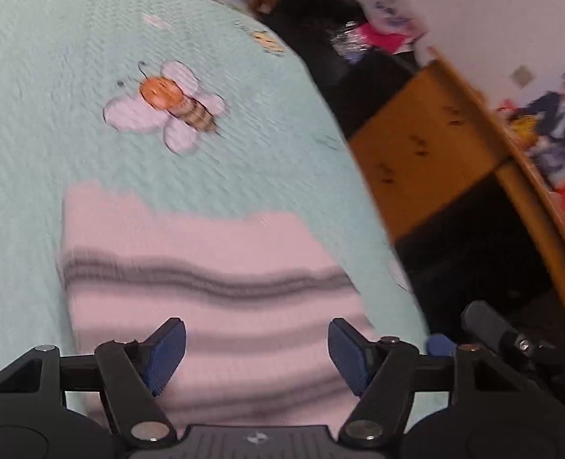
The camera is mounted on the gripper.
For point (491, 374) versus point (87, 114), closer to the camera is point (491, 374).
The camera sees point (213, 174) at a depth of 345mm.
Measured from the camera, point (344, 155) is 511mm away.
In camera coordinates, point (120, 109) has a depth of 324mm.
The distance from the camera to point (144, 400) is 69mm.
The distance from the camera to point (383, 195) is 1193mm.
